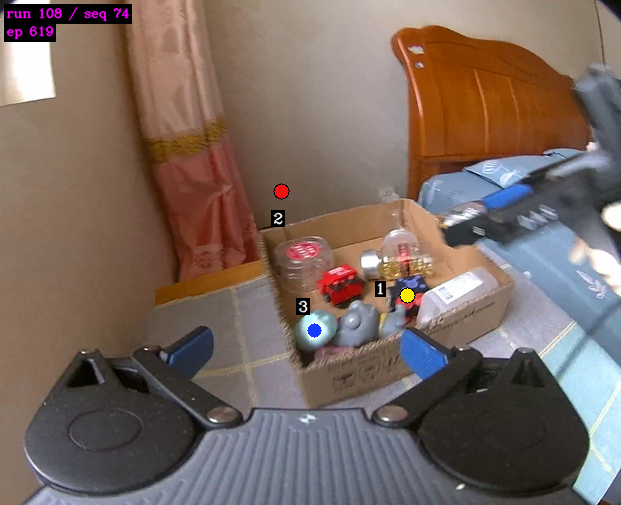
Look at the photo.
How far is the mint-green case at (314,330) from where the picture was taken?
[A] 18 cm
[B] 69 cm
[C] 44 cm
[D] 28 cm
D
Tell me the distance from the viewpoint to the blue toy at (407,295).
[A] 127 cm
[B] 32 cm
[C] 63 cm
B
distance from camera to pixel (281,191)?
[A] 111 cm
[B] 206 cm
A
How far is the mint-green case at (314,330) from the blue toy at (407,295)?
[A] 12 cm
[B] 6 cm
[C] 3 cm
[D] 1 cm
A
